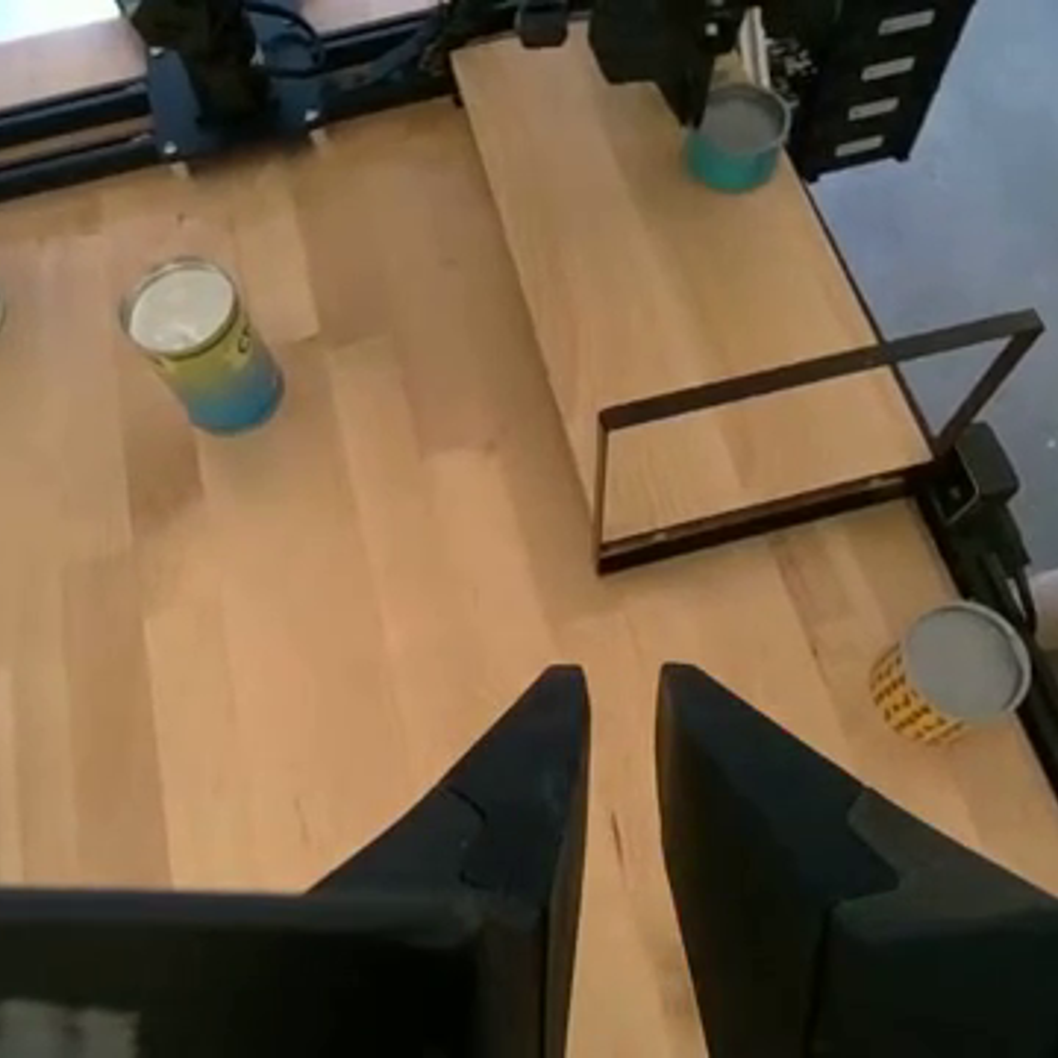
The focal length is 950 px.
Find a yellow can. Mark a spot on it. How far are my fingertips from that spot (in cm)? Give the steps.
Where the fingertips would meet: at (613, 704), depth: about 11.0 cm
Yellow can: at (950, 677), depth: about 48.3 cm
Ahead = object depth - fingertip depth = 48.3 - 11.0 = 37.3 cm
Right of the fingertips: about 20.7 cm
Down from the fingertips: about 5.2 cm
Distance = sqrt(ahead^2 + right^2 + down^2) = sqrt(37.3^2 + 20.7^2 + 5.2^2) = 43.0 cm
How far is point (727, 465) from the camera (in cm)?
54.9
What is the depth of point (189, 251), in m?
0.690
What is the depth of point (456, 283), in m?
0.667
